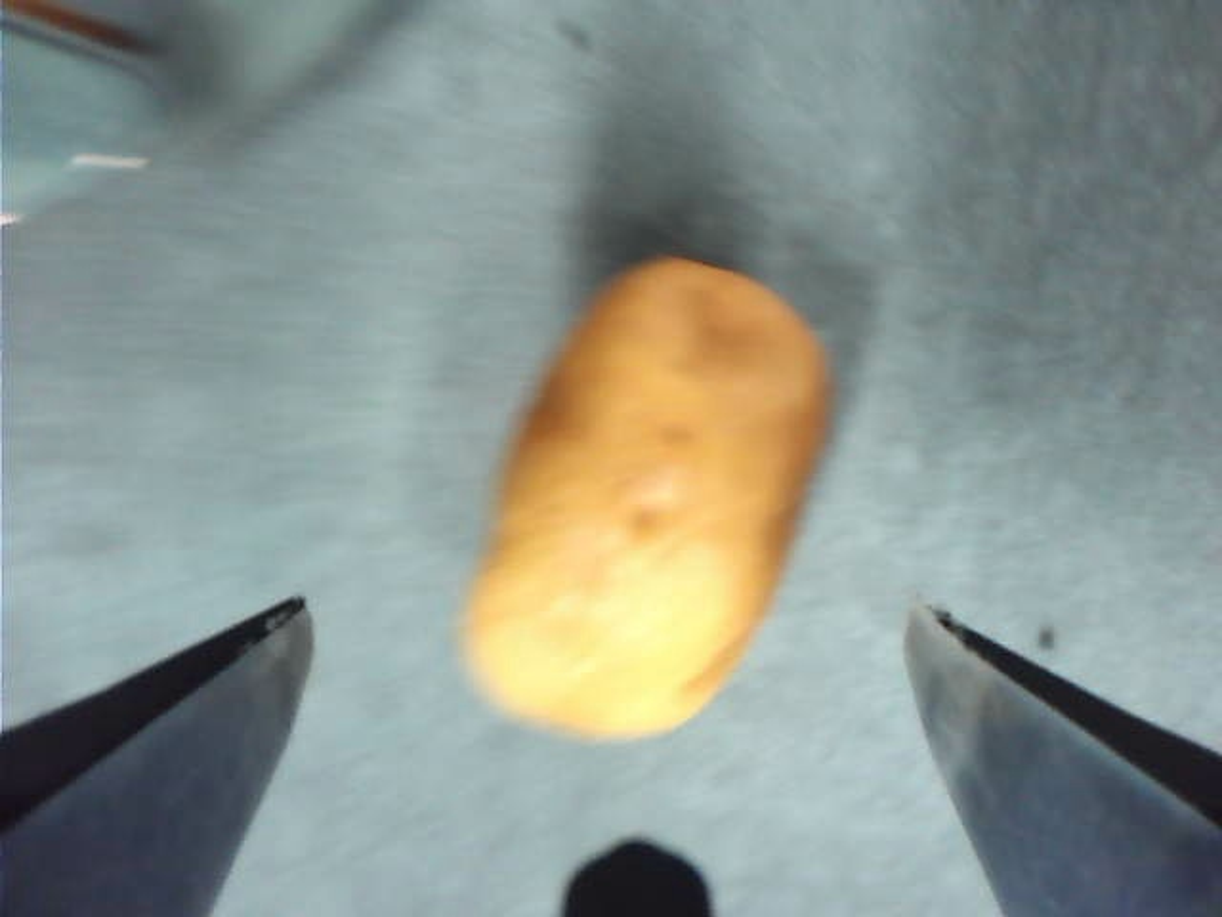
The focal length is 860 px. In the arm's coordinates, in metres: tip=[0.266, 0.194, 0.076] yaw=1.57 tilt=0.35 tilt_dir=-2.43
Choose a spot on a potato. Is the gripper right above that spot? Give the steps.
Potato: at (653, 501)
Where the gripper would land: (646, 595)
Offset right in the picture ≈ 0.001 m
Offset up in the picture ≈ 0.016 m
Picture right, in the arm's axes = (cos(yaw), sin(yaw)) = (cos(1.57), sin(1.57)) = (0.001, 1.000)
Picture up, in the arm's axes = (-sin(yaw), cos(yaw)) = (-1.000, 0.001)
Move = offset right * picture right + offset up * picture up = 0.001 * (0.001, 1.000) + 0.016 * (-1.000, 0.001) = (-0.016, 0.001) m
Target = tip + move = (0.266, 0.194) + (-0.016, 0.001) = (0.250, 0.195) m
Distance to move = sqrt((-0.016)^2 + 0.001^2) = 0.016 m
Lined up (within 0.02 m)? 0.016 < 0.02, so yes
